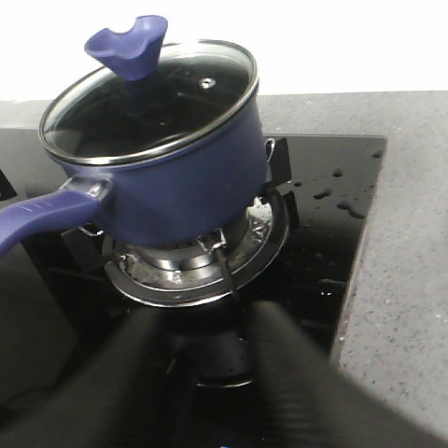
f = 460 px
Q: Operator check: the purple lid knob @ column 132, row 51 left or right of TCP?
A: left
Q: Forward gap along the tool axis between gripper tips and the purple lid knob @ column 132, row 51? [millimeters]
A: 223
